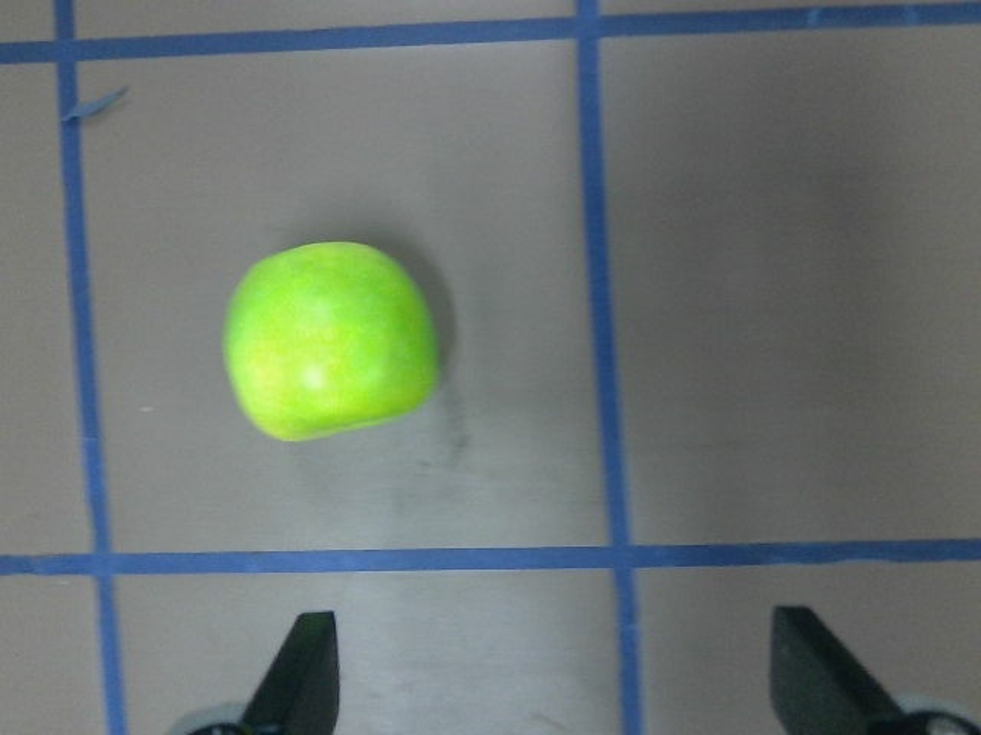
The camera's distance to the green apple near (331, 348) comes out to 252 mm.
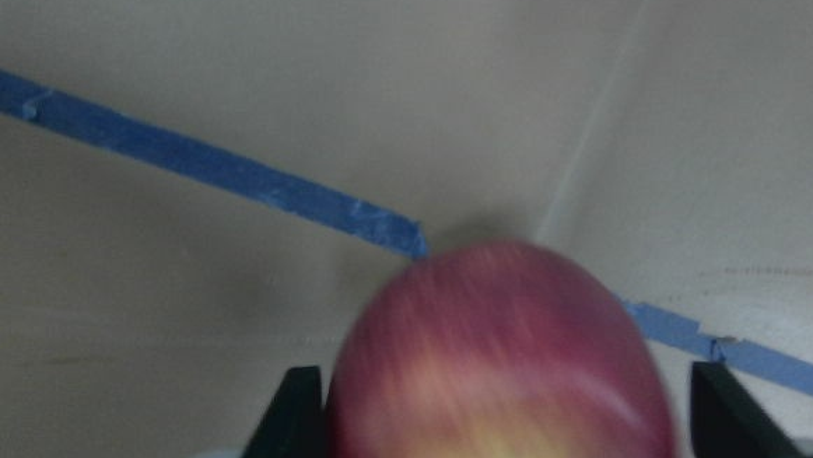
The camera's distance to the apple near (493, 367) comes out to 124 mm.
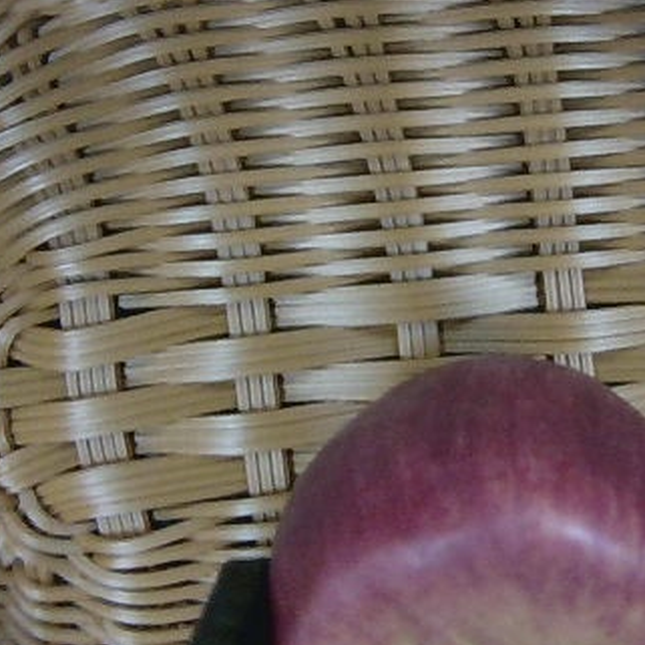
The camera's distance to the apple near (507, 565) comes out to 117 mm.
